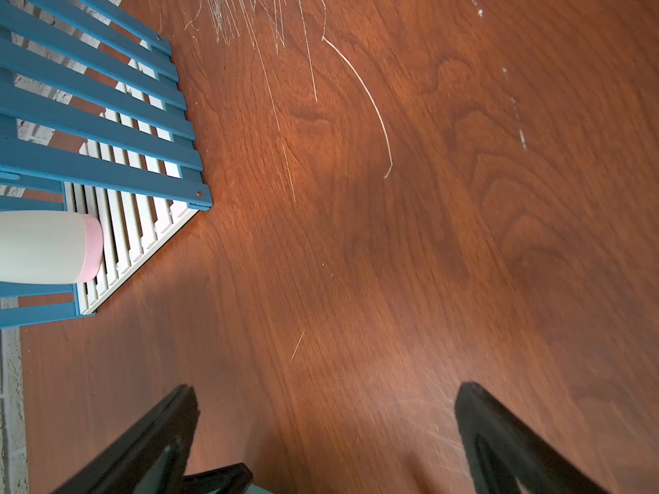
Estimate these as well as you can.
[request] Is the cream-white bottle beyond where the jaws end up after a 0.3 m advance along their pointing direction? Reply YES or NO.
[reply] NO
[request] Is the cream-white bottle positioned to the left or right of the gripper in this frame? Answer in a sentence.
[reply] Aligning the TCP with the cream-white bottle requires a shift to the left.
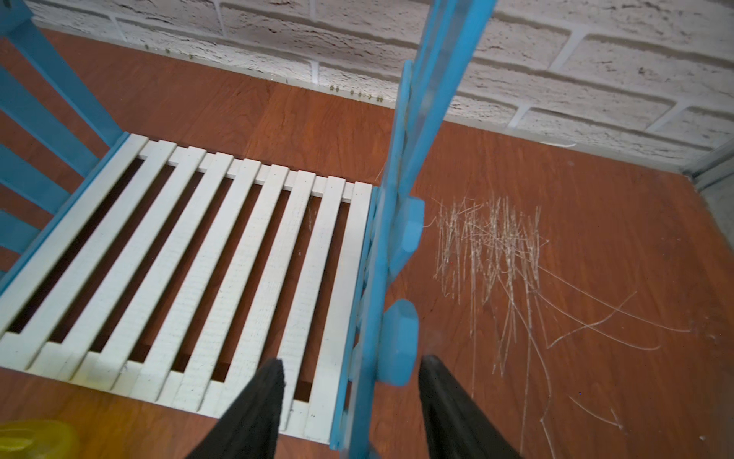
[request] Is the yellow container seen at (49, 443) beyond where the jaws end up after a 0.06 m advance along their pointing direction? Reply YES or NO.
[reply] NO
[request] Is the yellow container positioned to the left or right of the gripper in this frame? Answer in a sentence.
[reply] Aligning the TCP with the yellow container requires a shift to the left.
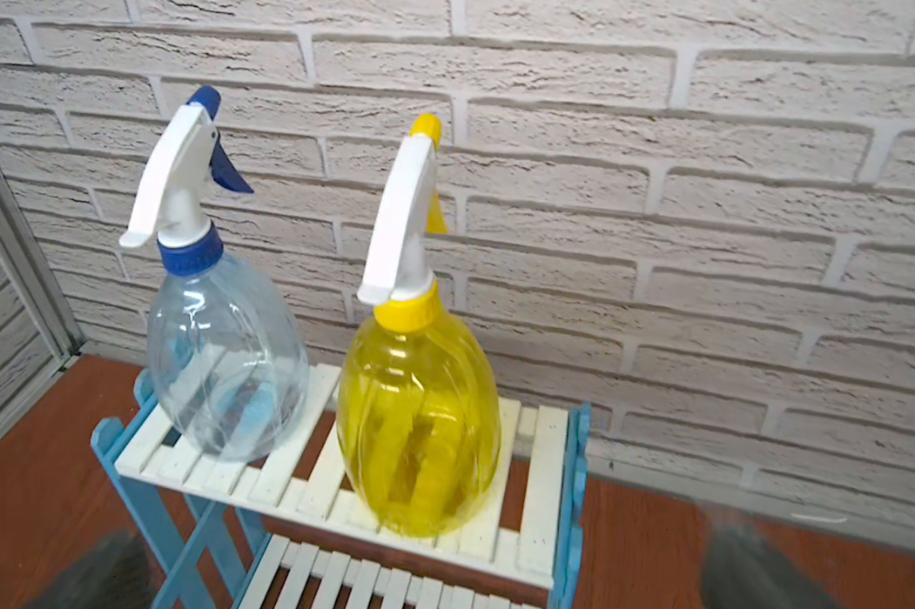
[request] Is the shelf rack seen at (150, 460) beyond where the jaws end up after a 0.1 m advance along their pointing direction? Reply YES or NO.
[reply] YES
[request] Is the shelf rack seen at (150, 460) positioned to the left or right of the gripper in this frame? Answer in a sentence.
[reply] Aligning the TCP with the shelf rack seen at (150, 460) requires a shift to the left.
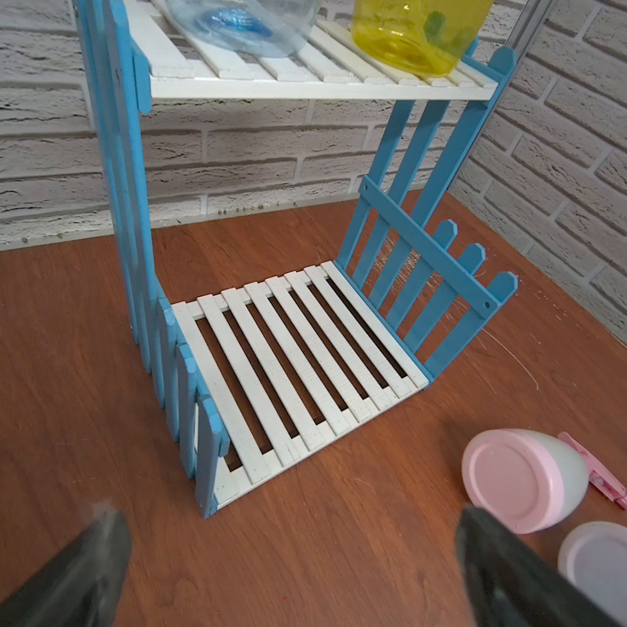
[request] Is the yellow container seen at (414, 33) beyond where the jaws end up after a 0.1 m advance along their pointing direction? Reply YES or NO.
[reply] YES
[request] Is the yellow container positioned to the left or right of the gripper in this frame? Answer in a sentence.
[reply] Aligning the TCP with the yellow container requires a shift to the right.
